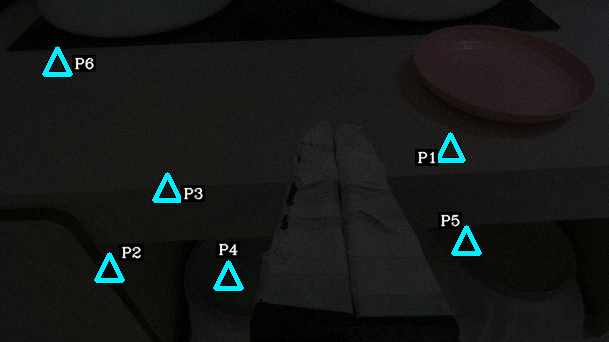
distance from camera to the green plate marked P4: 75.5 centimetres
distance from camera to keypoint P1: 38.7 centimetres
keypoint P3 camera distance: 35.8 centimetres
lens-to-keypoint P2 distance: 46.1 centimetres
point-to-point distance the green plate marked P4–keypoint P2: 31.9 centimetres
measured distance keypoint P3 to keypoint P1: 27.8 centimetres
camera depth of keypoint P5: 77.0 centimetres
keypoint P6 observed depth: 51.5 centimetres
